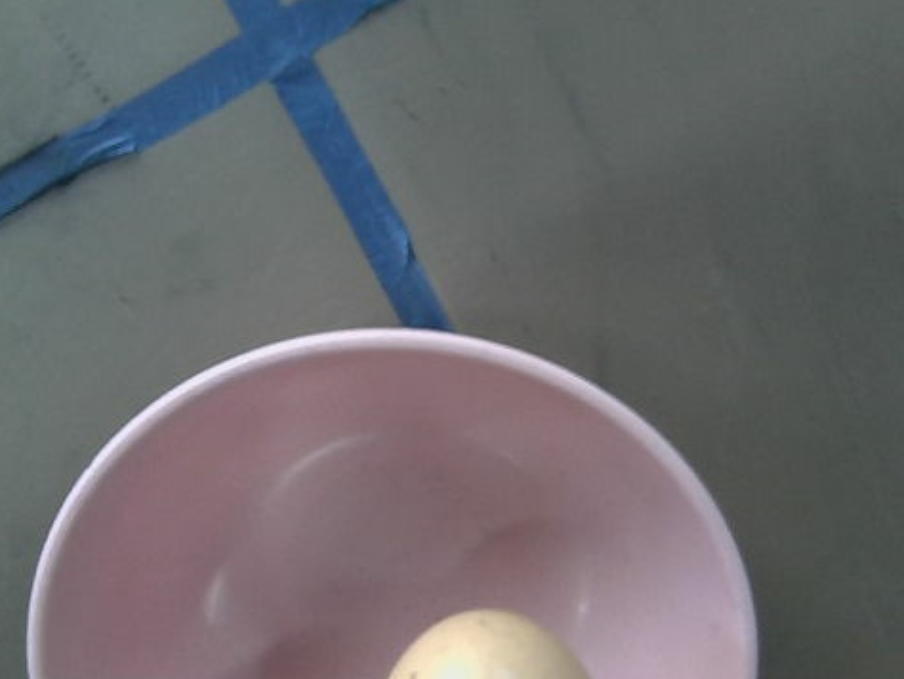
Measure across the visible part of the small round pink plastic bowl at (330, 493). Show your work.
Actual size: about 12.7 cm
Edge pixels: (29, 639), (727, 531)
Size in pixels = sqrt((727 - 29)^2 + (639 - 531)^2) = 706 px
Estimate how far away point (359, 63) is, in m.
0.184
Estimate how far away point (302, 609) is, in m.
0.213
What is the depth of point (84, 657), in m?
0.174
